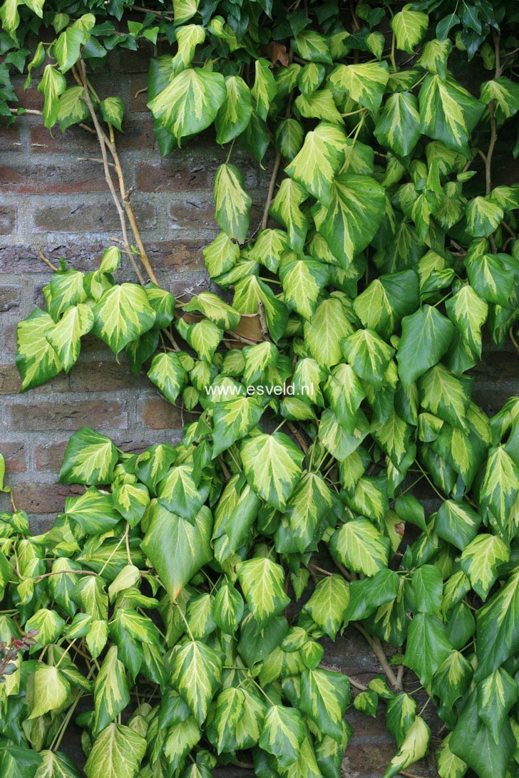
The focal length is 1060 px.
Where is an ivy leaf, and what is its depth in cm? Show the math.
Location: (177, 546)
Endpoints: (175, 600), (179, 516)
Size in the image = sqrt((179 - 175)**2 + (600 - 516)**2) = 84 px
Real size ~ 13.7 cm
Distance from the camera = focal length * real size / size in the image = 1060 * 13.7 / 84 = 172.9 cm
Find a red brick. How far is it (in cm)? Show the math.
Location: (87, 218)
Endpoints: (34, 219), (154, 214)
Size in the image = sqrt((154 - 34)**2 + (219 - 214)**2) = 120 px
Real size ~ 21.0 cm
Distance from the camera = focal length * real size / size in the image = 1060 * 21.0 / 120 = 185.5 cm
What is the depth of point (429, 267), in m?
1.809
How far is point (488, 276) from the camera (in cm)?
172.0
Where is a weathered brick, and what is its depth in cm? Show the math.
Location: (66, 415)
Endpoints: (7, 417), (127, 414)
Size in the image = sqrt((127 - 7)**2 + (417 - 414)**2) = 120 px
Real size ~ 21.1 cm
Distance from the camera = focal length * real size / size in the image = 1060 * 21.1 / 120 = 186.4 cm
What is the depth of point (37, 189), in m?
1.858
